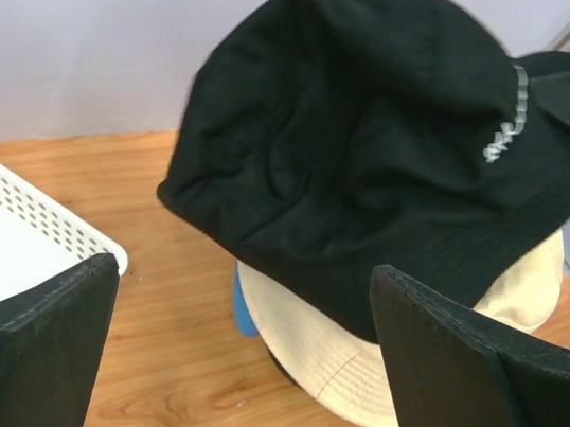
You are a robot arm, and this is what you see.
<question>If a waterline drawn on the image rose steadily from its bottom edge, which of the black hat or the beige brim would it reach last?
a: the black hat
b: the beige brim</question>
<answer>a</answer>
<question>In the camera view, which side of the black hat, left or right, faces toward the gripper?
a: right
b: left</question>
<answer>b</answer>
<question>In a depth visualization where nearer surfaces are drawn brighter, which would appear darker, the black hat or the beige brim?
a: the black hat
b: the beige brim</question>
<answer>b</answer>
